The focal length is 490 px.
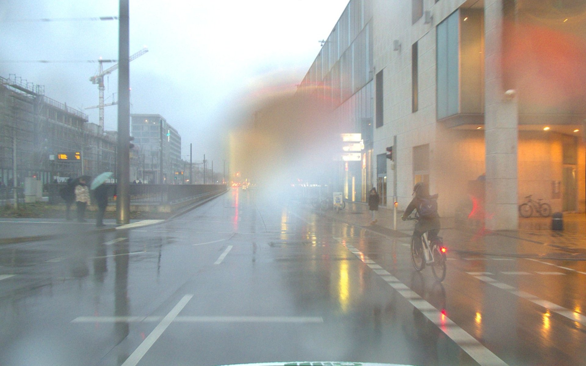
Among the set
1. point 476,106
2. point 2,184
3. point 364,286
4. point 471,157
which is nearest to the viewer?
point 2,184

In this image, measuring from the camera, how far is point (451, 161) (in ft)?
80.2

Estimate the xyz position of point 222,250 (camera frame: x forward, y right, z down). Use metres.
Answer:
(11.97, -1.83, 1.63)

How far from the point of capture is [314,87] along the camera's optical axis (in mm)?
29809

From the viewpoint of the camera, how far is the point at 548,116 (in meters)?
22.3

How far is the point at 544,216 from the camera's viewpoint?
24738 mm

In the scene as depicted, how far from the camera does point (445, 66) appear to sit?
2362 cm

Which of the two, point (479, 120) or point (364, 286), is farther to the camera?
point (364, 286)

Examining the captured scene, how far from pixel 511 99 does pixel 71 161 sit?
1225 inches

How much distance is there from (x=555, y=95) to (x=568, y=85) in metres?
0.73

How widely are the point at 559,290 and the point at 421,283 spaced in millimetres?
20347

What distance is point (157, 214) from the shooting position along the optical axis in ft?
78.4

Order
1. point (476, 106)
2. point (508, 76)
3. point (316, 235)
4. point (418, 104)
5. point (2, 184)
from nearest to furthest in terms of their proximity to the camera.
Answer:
point (2, 184)
point (508, 76)
point (476, 106)
point (418, 104)
point (316, 235)

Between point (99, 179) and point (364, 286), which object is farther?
point (364, 286)

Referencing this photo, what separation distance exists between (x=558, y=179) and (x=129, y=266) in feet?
70.4

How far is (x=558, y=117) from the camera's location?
73.5 feet

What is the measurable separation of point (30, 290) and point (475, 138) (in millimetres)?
20279

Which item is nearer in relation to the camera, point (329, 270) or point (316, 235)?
point (329, 270)

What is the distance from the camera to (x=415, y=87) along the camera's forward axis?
27.7 metres

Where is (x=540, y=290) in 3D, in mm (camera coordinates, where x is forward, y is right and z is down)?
(24563, 12121, 5265)

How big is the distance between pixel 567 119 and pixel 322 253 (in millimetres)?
17787

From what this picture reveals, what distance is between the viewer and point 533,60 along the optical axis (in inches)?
747

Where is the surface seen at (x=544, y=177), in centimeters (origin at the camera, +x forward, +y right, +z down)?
(2501, 1251, -11)
